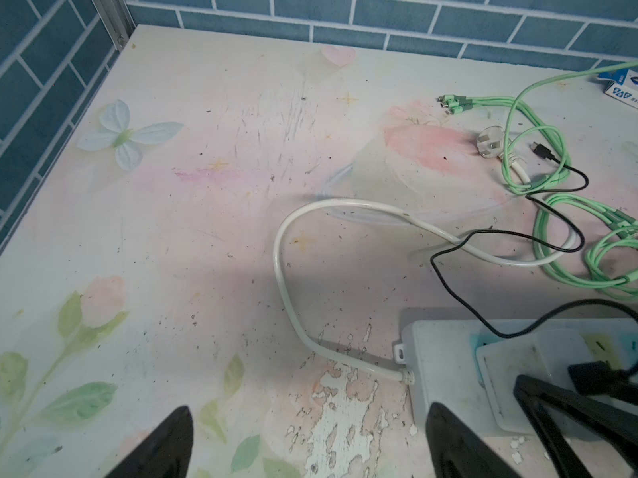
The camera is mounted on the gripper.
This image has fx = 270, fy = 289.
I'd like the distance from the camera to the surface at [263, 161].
Roughly 12.9 in
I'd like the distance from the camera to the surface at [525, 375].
Roughly 7.0 in
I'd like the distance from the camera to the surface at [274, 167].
Roughly 12.7 in
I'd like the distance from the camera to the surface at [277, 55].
Roughly 16.8 in
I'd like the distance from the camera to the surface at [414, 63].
Roughly 17.3 in
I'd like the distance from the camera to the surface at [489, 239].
Roughly 11.8 in
